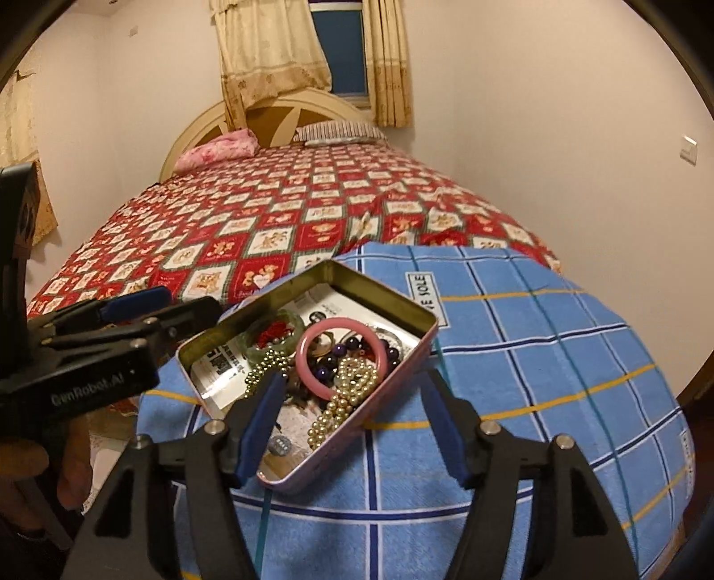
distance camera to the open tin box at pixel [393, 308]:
284mm
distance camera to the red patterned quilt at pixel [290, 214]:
568mm
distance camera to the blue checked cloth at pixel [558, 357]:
237mm
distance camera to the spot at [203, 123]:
1644mm
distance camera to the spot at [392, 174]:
897mm
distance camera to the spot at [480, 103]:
1549mm
